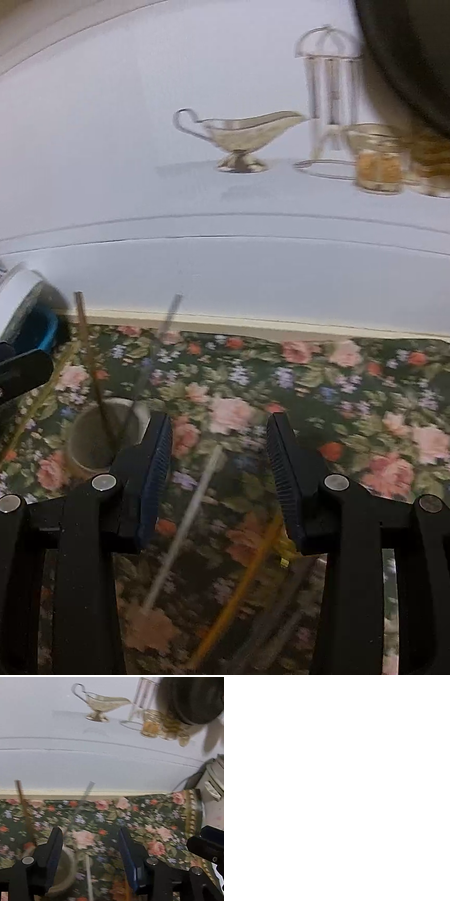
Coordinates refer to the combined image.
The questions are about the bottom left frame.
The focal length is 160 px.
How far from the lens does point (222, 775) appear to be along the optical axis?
16.33 inches

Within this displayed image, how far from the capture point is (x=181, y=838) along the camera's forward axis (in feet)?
1.56

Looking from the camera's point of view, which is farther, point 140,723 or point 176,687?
point 140,723

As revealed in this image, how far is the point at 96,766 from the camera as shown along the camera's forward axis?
0.41 metres

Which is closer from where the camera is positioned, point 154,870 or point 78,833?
point 154,870

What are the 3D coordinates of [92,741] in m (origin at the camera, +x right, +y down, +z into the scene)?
(-0.045, -0.114, 0.355)

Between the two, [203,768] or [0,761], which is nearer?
[0,761]

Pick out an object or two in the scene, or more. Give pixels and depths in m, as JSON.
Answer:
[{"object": "dark pan", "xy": [195, 695], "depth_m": 0.264}]

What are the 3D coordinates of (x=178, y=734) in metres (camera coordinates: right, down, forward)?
(0.205, -0.163, 0.416)

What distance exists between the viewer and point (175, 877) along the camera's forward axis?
0.217 feet

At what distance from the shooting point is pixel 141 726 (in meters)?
0.37

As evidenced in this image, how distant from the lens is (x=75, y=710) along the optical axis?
0.29 m

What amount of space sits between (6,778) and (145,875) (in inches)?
15.96

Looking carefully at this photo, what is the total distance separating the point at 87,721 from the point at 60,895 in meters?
0.38

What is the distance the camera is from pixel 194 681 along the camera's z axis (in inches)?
9.31

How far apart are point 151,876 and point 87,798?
0.40 m

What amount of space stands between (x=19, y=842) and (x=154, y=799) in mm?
417

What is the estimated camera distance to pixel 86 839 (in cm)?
37.6
